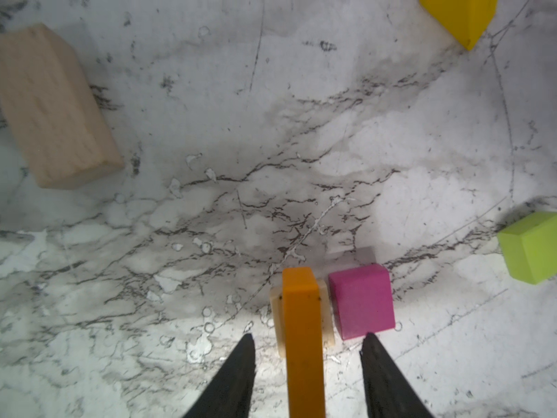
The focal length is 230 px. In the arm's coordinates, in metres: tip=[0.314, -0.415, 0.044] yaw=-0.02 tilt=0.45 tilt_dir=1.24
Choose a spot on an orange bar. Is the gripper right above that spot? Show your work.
Orange bar: at (302, 326)
Going straight down, the gripper lands at: (304, 349)
Error right in the image: about -0.002 m
Error up in the image: about 0.012 m
Image right, in the arm's axes = (cos(yaw), sin(yaw)) = (cos(-0.02), sin(-0.02)) = (1.000, -0.020)
Image up, in the arm's axes = (-sin(yaw), cos(yaw)) = (0.020, 1.000)
Move = error right * image right + error up * image up = -0.002 * (1.000, -0.020) + 0.012 * (0.020, 1.000) = (-0.002, 0.012) m
Target = tip + move = (0.314, -0.415) + (-0.002, 0.012) = (0.312, -0.403) m
Distance to move = sqrt((-0.002)^2 + 0.012^2) = 0.012 m
Lined up (within 0.02 m)? 0.012 < 0.02, so yes
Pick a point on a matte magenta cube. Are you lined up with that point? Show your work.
Matte magenta cube: at (360, 300)
Going straight down, the gripper lands at: (304, 349)
Error right in the image: about 0.032 m
Error up in the image: about 0.009 m
Image right, in the arm's axes = (cos(yaw), sin(yaw)) = (cos(-0.02), sin(-0.02)) = (1.000, -0.020)
Image up, in the arm's axes = (-sin(yaw), cos(yaw)) = (0.020, 1.000)
Move = error right * image right + error up * image up = 0.032 * (1.000, -0.020) + 0.009 * (0.020, 1.000) = (0.032, 0.008) m
Target = tip + move = (0.314, -0.415) + (0.032, 0.008) = (0.346, -0.407) m
Distance to move = sqrt(0.032^2 + 0.008^2) = 0.033 m
Lined up (within 0.02 m)? 0.033 >= 0.02, so no
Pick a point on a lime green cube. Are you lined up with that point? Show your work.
Lime green cube: at (537, 246)
Going straight down, the gripper lands at: (304, 349)
Error right in the image: about 0.135 m
Error up in the image: about 0.033 m
Image right, in the arm's axes = (cos(yaw), sin(yaw)) = (cos(-0.02), sin(-0.02)) = (1.000, -0.020)
Image up, in the arm's axes = (-sin(yaw), cos(yaw)) = (0.020, 1.000)
Move = error right * image right + error up * image up = 0.135 * (1.000, -0.020) + 0.033 * (0.020, 1.000) = (0.136, 0.030) m
Target = tip + move = (0.314, -0.415) + (0.136, 0.030) = (0.450, -0.385) m
Distance to move = sqrt(0.136^2 + 0.030^2) = 0.139 m
Lined up (within 0.02 m)? 0.139 >= 0.02, so no
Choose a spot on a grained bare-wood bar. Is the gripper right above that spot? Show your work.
Grained bare-wood bar: at (47, 108)
Going straight down, the gripper lands at: (304, 349)
Error right in the image: about -0.107 m
Error up in the image: about 0.093 m
Image right, in the arm's axes = (cos(yaw), sin(yaw)) = (cos(-0.02), sin(-0.02)) = (1.000, -0.020)
Image up, in the arm's axes = (-sin(yaw), cos(yaw)) = (0.020, 1.000)
Move = error right * image right + error up * image up = -0.107 * (1.000, -0.020) + 0.093 * (0.020, 1.000) = (-0.105, 0.095) m
Target = tip + move = (0.314, -0.415) + (-0.105, 0.095) = (0.209, -0.320) m
Distance to move = sqrt((-0.105)^2 + 0.095^2) = 0.142 m
Lined up (within 0.02 m)? 0.142 >= 0.02, so no
